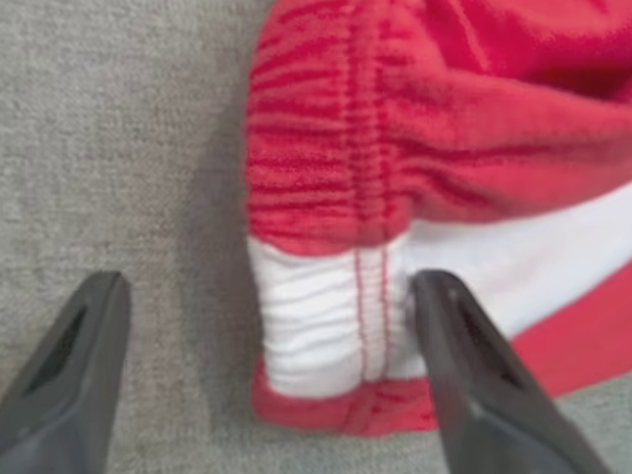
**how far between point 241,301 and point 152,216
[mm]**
21

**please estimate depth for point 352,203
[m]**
0.093

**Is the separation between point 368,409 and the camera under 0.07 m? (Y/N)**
N

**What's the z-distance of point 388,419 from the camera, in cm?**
11.4

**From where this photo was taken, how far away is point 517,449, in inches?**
2.9

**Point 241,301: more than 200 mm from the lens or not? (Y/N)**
N

